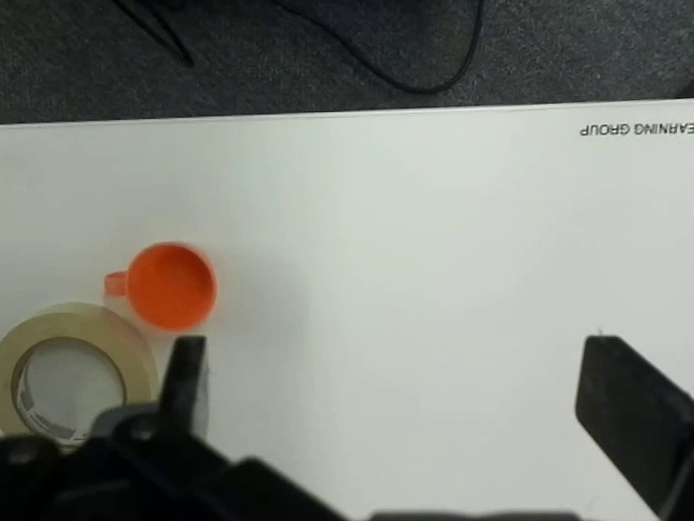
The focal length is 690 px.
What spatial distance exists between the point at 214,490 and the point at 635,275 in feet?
1.448

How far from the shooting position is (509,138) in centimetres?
45.7

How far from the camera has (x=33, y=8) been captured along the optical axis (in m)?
1.143

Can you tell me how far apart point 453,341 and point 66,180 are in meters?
0.284

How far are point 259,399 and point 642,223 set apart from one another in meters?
0.278

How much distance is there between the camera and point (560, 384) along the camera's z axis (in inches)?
19.43

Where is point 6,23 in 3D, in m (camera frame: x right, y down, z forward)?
(-0.593, -0.415, 1.145)

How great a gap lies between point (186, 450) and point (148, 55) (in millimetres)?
1171

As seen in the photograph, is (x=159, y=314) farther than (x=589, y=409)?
Yes

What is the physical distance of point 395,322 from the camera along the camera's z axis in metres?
0.479

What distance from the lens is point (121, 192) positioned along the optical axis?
0.450 metres

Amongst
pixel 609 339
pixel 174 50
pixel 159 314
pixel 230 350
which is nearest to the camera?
pixel 609 339

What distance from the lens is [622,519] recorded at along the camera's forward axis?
20.22 inches

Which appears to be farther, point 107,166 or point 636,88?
point 636,88

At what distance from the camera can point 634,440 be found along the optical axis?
0.145 metres

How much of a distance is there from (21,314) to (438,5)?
36.38 inches

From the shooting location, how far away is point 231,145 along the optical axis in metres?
0.447

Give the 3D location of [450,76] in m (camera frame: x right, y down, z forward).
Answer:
(0.170, -0.308, 1.197)

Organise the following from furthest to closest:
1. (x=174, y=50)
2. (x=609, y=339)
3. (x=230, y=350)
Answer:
1. (x=174, y=50)
2. (x=230, y=350)
3. (x=609, y=339)

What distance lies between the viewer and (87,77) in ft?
3.837

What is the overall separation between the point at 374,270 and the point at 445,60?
0.809m

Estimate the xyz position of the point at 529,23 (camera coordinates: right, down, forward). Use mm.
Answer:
(294, -389, 1188)

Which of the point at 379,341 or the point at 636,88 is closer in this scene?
the point at 379,341
